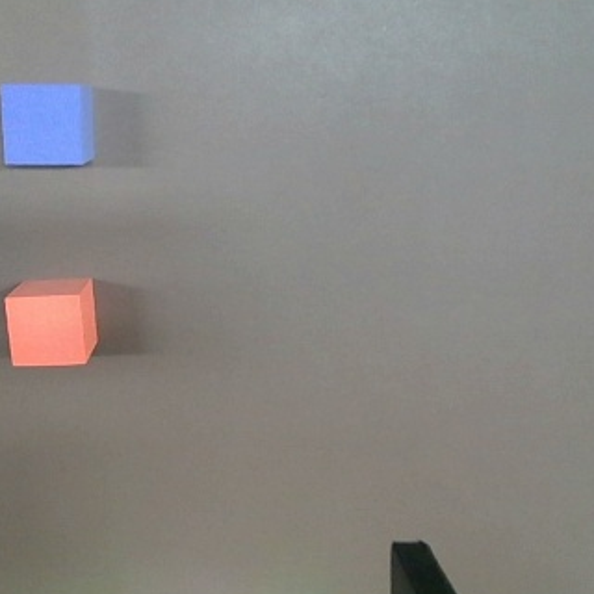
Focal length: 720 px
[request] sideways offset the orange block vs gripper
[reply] left 12.9 cm
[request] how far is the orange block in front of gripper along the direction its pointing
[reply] about 42.8 cm
